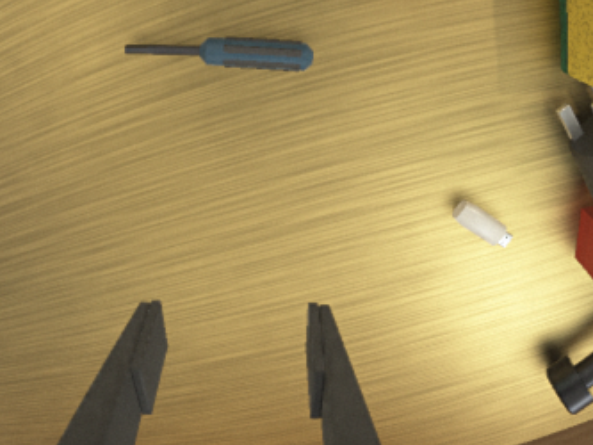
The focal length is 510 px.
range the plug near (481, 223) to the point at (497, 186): 2 cm
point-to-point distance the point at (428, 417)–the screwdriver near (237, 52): 26 cm
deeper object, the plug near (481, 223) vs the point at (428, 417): the point at (428, 417)
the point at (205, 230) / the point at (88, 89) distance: 9 cm
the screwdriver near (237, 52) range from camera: 19 cm
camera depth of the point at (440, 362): 29 cm
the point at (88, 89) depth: 21 cm
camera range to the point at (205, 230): 24 cm
